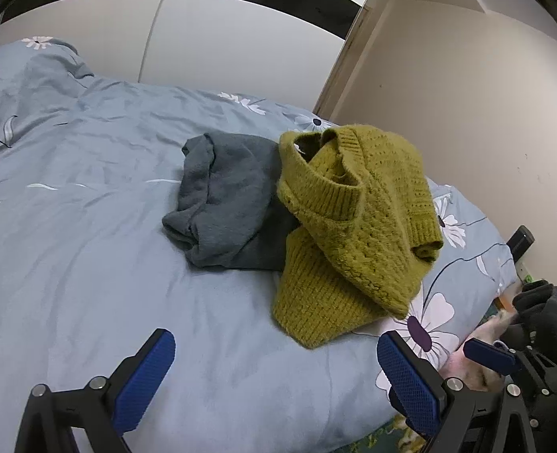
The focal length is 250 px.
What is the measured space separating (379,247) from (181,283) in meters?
0.18

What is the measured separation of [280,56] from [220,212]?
128.7 centimetres

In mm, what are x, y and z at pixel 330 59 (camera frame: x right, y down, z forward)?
(311, -1016, 1197)

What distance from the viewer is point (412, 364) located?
73 mm

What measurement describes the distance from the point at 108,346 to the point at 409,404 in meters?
0.19

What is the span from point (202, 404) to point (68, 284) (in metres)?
0.16

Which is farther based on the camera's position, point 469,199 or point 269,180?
point 469,199

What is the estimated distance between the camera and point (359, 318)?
0.19m

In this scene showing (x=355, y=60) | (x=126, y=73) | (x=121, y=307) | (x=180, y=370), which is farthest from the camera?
(x=355, y=60)

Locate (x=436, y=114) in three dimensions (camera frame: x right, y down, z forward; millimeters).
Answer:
(1353, -1023, 1639)

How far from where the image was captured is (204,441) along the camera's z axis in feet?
0.35

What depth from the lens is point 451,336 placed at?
24.2 centimetres

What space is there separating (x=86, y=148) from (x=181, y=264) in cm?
32.1

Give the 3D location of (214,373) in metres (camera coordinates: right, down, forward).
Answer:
(-0.047, 0.104, 0.149)

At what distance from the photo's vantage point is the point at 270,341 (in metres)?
0.18

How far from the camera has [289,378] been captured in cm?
16.0

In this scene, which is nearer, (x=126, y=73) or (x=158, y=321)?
(x=158, y=321)

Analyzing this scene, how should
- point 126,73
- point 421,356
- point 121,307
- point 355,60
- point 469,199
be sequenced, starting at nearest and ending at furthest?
point 121,307 < point 421,356 < point 126,73 < point 469,199 < point 355,60

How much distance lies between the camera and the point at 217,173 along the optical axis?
26.1cm

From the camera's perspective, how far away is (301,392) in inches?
6.01

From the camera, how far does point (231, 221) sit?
235 mm

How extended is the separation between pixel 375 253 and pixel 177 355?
17.7 cm

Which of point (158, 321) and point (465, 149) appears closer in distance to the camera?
point (158, 321)
